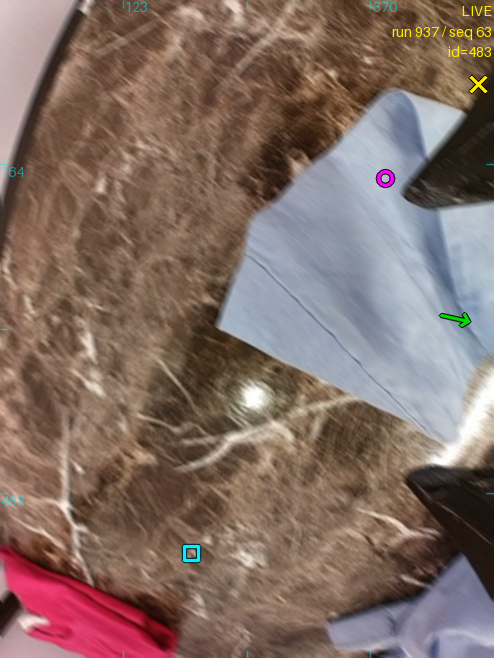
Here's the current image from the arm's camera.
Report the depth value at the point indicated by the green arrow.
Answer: 15.7cm
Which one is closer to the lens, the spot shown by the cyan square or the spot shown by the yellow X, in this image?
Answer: the spot shown by the yellow X
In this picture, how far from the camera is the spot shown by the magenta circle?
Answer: 15.1cm
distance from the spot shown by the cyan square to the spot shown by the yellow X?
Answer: 36.8cm
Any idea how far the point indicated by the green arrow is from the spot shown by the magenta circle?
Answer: 8.4cm
